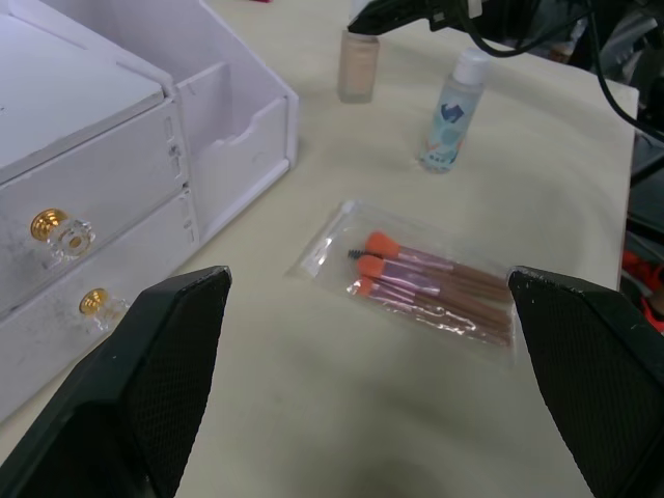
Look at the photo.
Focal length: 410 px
The beige bottle at column 359, row 64 appears at a camera distance of 40 cm.
From the lens, pixel column 245, row 181 is about 30 cm away.
A straight line from pixel column 81, row 157 to the beige bottle at column 359, row 64 would be 30 cm long.
Pixel column 483, row 313 and pixel column 327, row 89 differ in depth, and the closer of them is pixel column 483, row 313.
